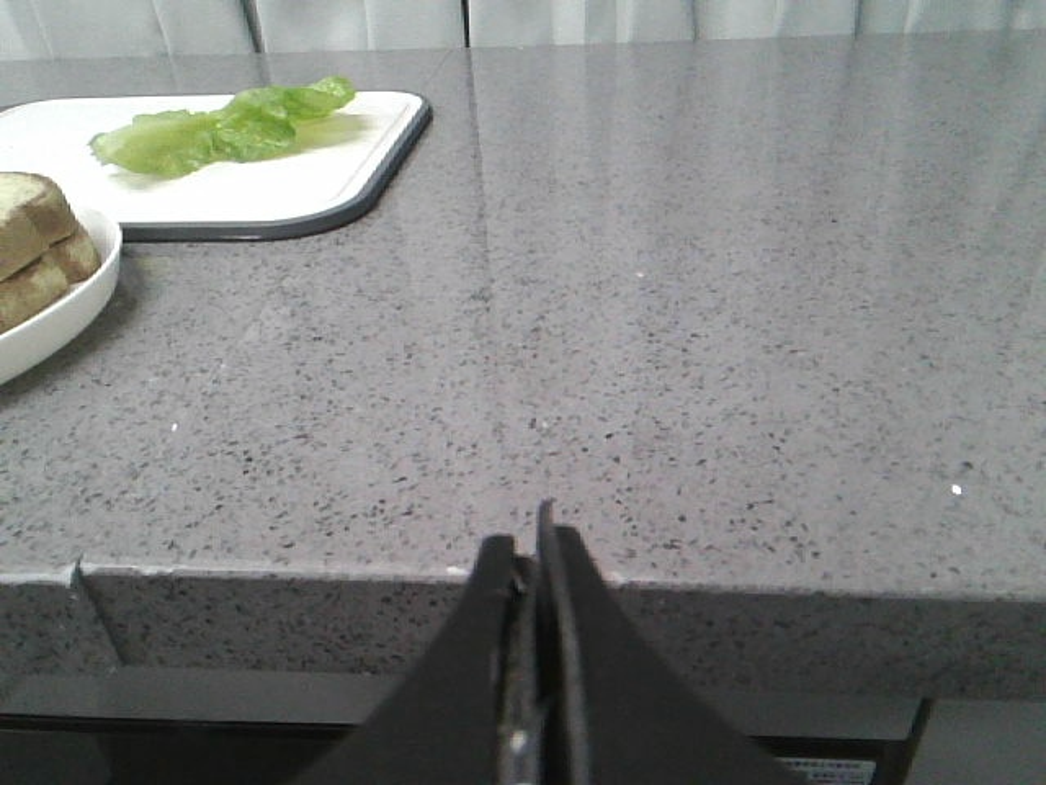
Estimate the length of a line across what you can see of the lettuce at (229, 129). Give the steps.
Physical size ≈ 13.8 cm
Endpoints: (96, 156), (341, 107)
Apparent size = sqrt((341 - 96)^2 + (156 - 107)^2) = 250 px
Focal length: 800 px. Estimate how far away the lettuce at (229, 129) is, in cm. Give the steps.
Distance = focal length * physical size / apparent size = 800 * 13.8 / 250 = 44.2 cm
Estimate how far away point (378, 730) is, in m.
0.069
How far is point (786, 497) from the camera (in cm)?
21.4
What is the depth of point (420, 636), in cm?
20.4
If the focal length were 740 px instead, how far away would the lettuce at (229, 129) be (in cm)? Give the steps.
Distance = focal length * physical size / apparent size = 740 * 13.8 / 250 = 40.8 cm
